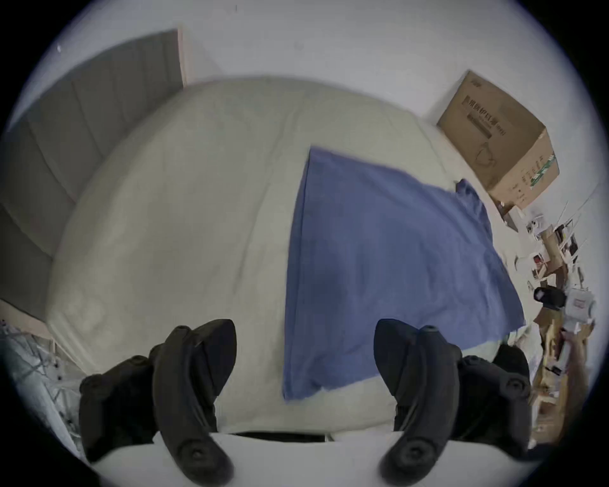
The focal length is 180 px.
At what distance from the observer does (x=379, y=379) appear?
0.609 feet

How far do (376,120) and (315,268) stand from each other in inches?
24.12

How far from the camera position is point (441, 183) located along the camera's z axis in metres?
0.414

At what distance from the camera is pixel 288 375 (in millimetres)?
173

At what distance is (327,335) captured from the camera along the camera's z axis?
0.199 meters

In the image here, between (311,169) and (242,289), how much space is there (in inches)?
9.50

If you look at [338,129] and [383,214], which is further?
[338,129]

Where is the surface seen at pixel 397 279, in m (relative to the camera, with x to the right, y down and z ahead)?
(0.118, 0.044, 0.206)

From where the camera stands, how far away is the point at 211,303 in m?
0.198

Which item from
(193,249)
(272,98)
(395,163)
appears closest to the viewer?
(193,249)

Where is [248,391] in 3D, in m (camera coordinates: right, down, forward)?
(-0.066, 0.173, 0.158)

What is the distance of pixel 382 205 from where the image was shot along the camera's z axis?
305mm

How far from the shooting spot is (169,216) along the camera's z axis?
23.8 centimetres

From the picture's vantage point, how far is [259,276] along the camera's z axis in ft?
0.734

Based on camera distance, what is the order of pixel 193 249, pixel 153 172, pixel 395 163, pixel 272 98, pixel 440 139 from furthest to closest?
pixel 440 139 > pixel 272 98 > pixel 395 163 > pixel 153 172 > pixel 193 249

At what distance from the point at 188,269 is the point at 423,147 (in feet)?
2.519

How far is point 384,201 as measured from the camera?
0.310 m

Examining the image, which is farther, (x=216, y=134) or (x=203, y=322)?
(x=216, y=134)

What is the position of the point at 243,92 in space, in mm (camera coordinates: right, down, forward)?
(-232, -577, 496)

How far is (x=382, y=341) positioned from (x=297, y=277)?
163 millimetres

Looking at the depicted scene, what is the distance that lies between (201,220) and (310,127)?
1.158 feet

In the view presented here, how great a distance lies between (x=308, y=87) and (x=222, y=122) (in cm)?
48.0

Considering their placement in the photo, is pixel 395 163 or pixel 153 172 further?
pixel 395 163
